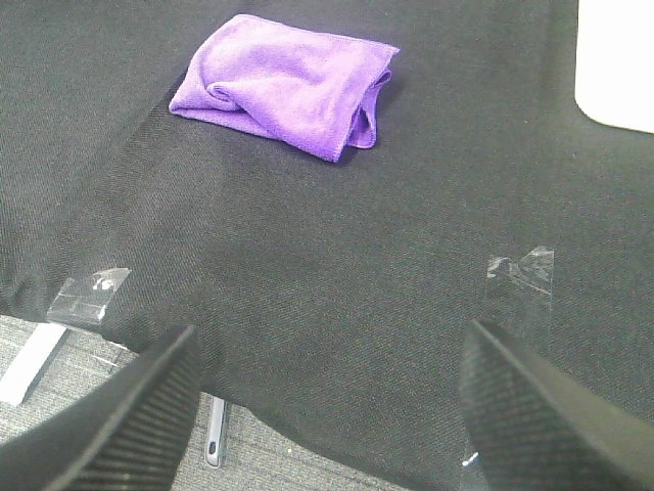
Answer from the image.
<question>From this vantage point, how far off is the towel at column 287, row 86 (cm)? Reply in plain English.</question>
<answer>Somewhere near 46.8 cm.</answer>
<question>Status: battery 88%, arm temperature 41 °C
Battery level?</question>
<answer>88%</answer>
<question>Please report the distance between the lens and the spot at column 618, row 61. Answer in cm. Reply in plain English.</question>
<answer>Depth: 47.9 cm.</answer>
<question>distance between the spot at column 618, row 61 and the spot at pixel column 610, row 70 (cm)? Reply in plain English.</question>
<answer>Just about 1.5 cm.</answer>
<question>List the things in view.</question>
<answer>Folded purple cloth, black fabric, clear tape, part of a white object, gripper fingers, grey carpet</answer>
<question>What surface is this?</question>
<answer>A surface covered in black fabric</answer>
<question>Give me the depth of the spot at pixel column 97, row 243. Answer in cm. Reply in plain English.</question>
<answer>The spot at pixel column 97, row 243 sits about 39.3 cm away.</answer>
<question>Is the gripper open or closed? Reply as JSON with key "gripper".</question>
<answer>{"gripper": "open"}</answer>
